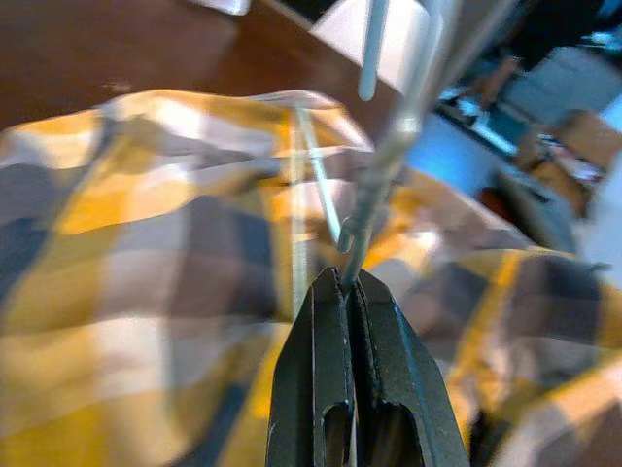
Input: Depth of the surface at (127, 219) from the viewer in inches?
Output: The depth is 7.3 inches.
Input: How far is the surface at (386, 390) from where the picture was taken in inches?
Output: The camera is 2.6 inches from the surface at (386, 390).
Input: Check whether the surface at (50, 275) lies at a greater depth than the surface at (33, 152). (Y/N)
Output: N
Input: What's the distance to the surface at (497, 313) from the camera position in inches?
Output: 8.6 inches, roughly.
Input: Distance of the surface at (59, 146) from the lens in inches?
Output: Depth: 8.6 inches.
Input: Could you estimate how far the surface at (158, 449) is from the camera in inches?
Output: That's 5.4 inches.
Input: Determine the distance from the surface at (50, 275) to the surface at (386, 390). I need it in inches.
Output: Just about 5.6 inches.
